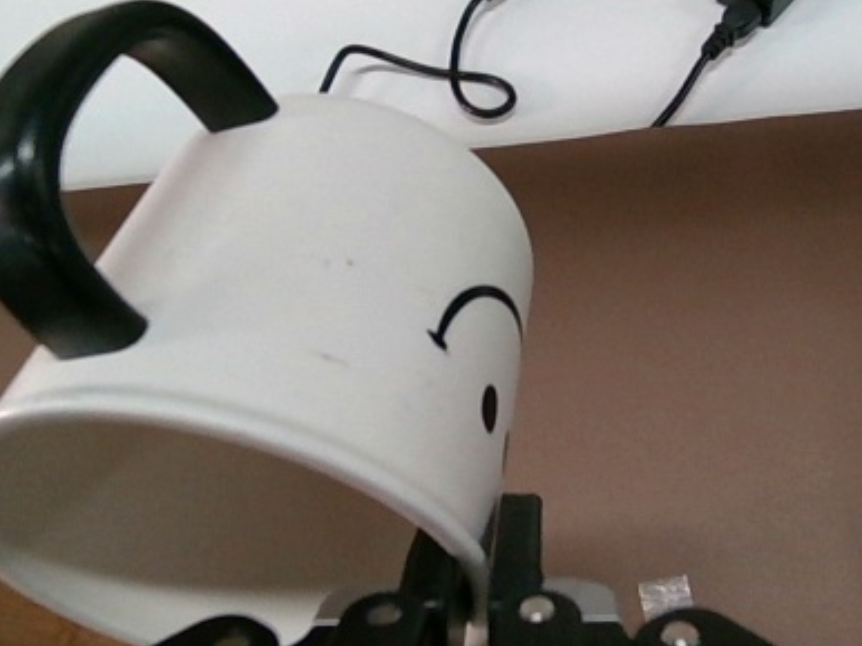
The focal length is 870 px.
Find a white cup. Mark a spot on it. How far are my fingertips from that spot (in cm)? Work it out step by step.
Where the fingertips would meet: at (484, 547), depth ~ 16.4 cm
White cup: at (271, 394), depth ~ 11.9 cm
Ahead = object depth - fingertip depth = 11.9 - 16.4 = -4.5 cm
Right of the fingertips ~ -2.6 cm
Down from the fingertips ~ -3.8 cm
Total distance = sqrt(ahead**2 + right**2 + down**2) = sqrt((-4.5)**2 + (-2.6)**2 + (-3.8)**2) = 6.4 cm
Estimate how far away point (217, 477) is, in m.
0.187
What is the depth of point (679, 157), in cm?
54.2
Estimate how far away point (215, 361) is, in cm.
12.0
